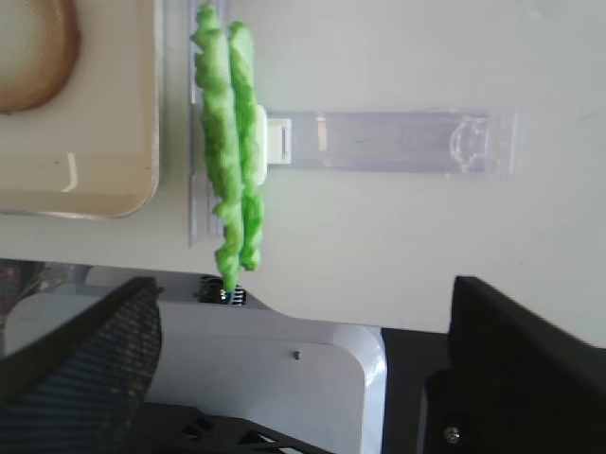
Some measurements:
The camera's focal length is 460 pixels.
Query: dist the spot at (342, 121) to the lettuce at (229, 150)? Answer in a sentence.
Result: The spot at (342, 121) and the lettuce at (229, 150) sit about 13 centimeters from each other.
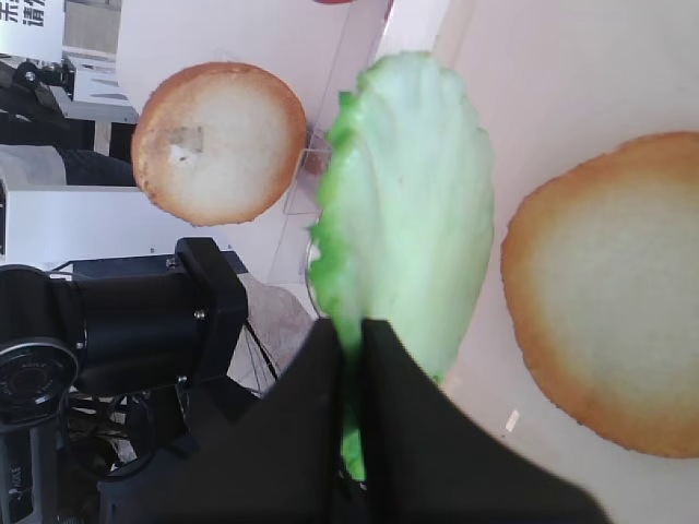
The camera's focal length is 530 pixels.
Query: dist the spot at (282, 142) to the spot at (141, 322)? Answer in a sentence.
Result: The spot at (282, 142) and the spot at (141, 322) sit about 20 centimeters from each other.
